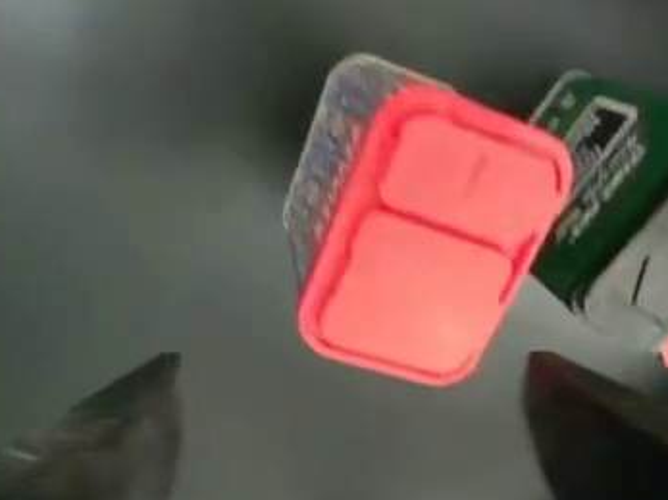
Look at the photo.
### Need the left-right offset of the green tin at (620, 187) wrt the fingertips.
Options: left by 6.7 centimeters | right by 6.7 centimeters
right by 6.7 centimeters

### Identify whether the end effector should move up or down in the wrist image to point at the green tin at (620, 187).
Options: up | down
up

### How far is the green tin at (620, 187) beyond where the jaws currently end, along the gripper axis?
Options: 14.0 centimeters | 9.0 centimeters | 5.8 centimeters | 3.7 centimeters
5.8 centimeters

